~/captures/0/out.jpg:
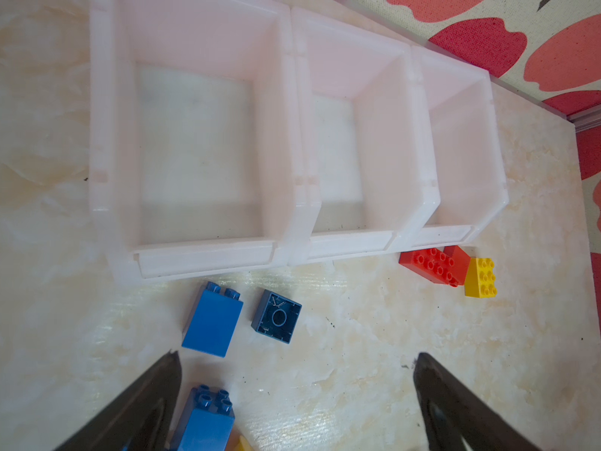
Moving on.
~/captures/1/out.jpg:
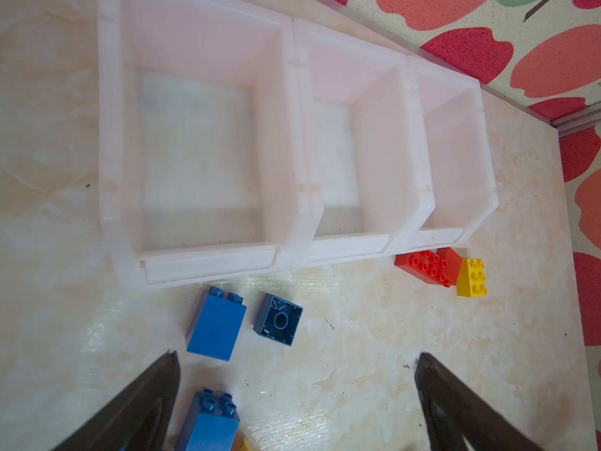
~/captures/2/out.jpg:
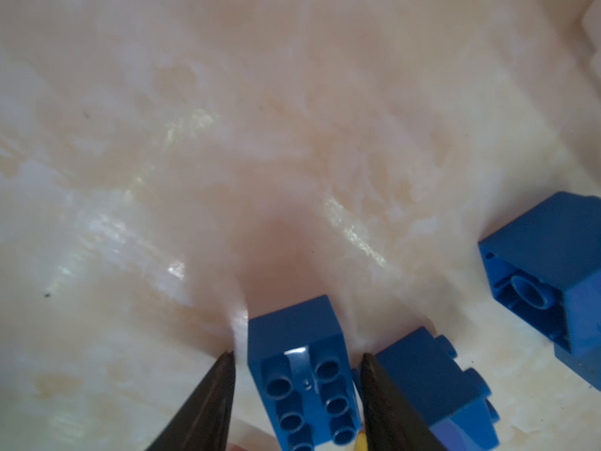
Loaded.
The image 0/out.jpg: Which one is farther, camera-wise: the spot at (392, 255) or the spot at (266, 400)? spot at (392, 255)
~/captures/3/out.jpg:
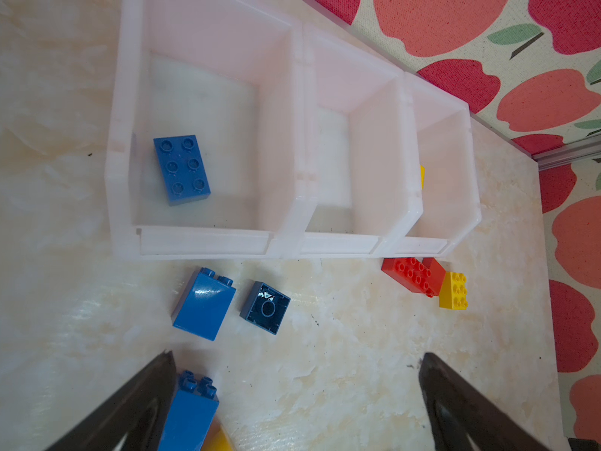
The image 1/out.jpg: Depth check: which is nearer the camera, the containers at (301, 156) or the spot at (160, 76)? containers at (301, 156)
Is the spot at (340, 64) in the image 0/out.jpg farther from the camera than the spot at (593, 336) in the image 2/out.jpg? yep
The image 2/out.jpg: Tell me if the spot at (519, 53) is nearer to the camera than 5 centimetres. nope
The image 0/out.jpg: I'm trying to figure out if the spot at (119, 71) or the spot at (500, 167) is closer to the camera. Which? spot at (119, 71)
